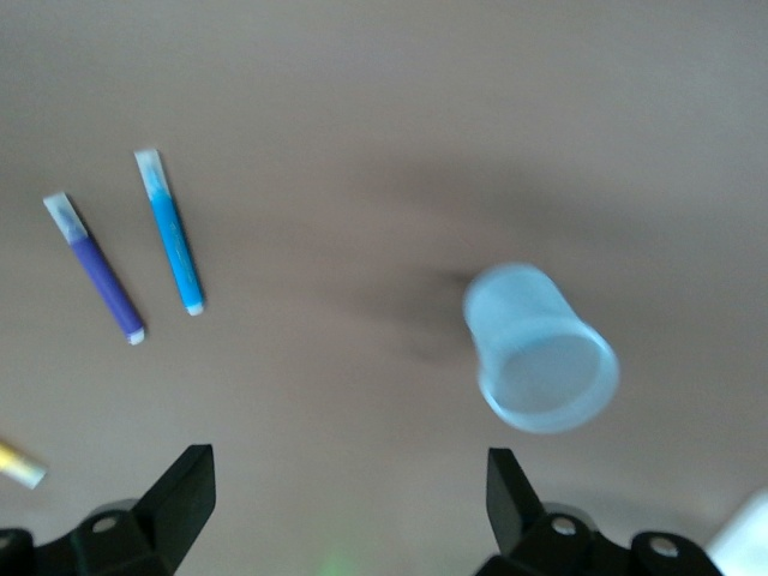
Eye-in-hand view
Query: Tell me the actual length of the cup. Give it in centimetres. Digits only.
Result: 13.4
Query: How far should the jaws open to grab the cup? Give it in centimetres. Digits only.
Result: 8.5
Query: What is the Euclidean distance between the purple marker at (84, 246) and the blue marker at (148, 159)? Give it in centimetres. Digits only.
Result: 9.2
